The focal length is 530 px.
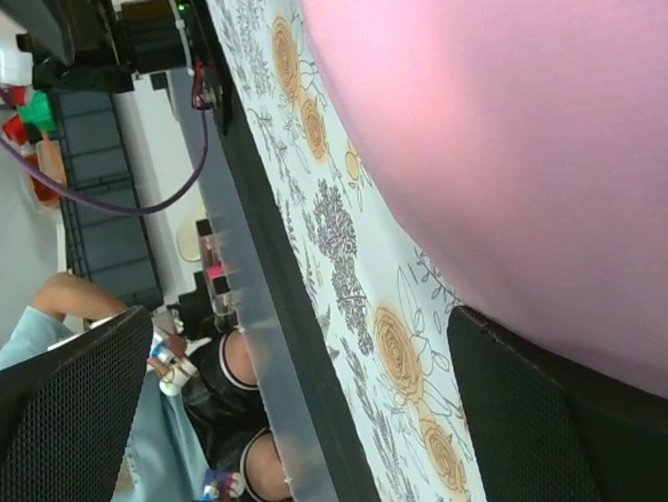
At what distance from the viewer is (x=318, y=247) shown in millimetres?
284

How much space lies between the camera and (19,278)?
241.5cm

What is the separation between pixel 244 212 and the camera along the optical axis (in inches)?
19.27

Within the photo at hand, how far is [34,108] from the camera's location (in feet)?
8.10

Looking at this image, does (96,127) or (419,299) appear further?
(96,127)

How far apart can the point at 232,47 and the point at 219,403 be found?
0.89 meters

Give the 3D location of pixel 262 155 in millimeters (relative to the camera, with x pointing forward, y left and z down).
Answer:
(355, 49, -65)

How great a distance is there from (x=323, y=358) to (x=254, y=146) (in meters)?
0.16

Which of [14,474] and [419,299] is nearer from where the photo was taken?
[14,474]

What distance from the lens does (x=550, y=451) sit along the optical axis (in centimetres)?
9.0

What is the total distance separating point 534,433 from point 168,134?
2.69 meters

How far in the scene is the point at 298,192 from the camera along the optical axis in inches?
11.55

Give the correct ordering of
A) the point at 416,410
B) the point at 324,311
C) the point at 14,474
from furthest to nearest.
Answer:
the point at 324,311
the point at 416,410
the point at 14,474

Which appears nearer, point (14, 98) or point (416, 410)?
point (416, 410)

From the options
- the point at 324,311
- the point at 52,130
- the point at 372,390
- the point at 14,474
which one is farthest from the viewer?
the point at 52,130

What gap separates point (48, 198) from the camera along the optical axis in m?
2.49

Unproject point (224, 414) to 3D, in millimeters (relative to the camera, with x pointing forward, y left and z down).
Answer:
(1107, 234, 349)

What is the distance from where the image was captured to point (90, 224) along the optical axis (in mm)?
2382

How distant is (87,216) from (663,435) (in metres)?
2.62

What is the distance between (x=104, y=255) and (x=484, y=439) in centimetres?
250.2

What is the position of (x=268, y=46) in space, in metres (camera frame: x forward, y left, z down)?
(0.273, 0.034, -0.107)

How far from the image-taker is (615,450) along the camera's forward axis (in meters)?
0.07

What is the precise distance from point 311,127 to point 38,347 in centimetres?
116.1
